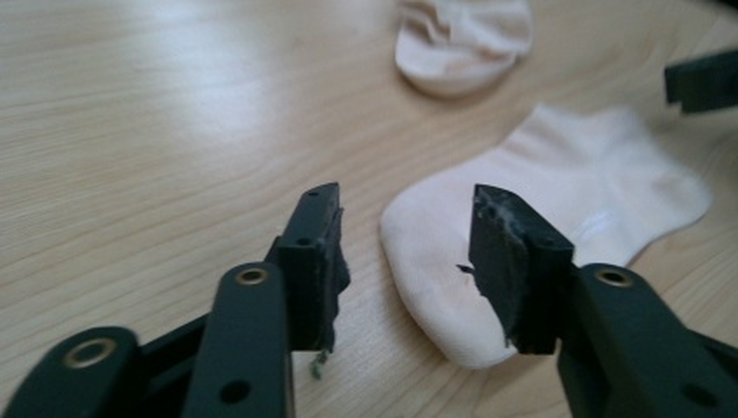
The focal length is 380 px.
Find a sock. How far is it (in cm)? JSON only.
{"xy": [465, 39], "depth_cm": 23.7}
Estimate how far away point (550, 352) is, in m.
0.078
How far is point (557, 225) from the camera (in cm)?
17.0
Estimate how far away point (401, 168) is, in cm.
18.2
